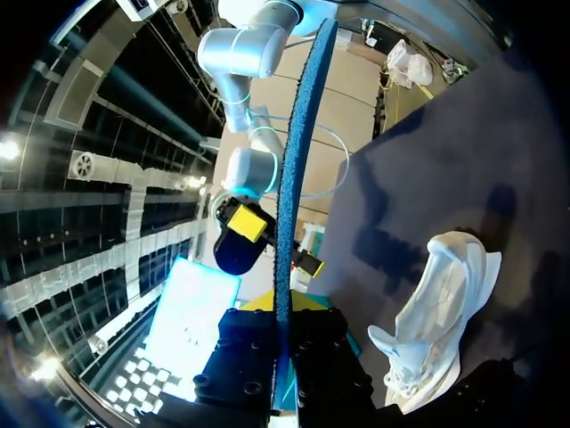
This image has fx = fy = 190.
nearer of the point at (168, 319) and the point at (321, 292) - The point at (321, 292)
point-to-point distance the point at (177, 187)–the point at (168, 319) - 19.8ft
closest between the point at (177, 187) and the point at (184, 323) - The point at (184, 323)
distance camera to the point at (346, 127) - 6.9ft
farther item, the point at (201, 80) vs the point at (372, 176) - The point at (201, 80)
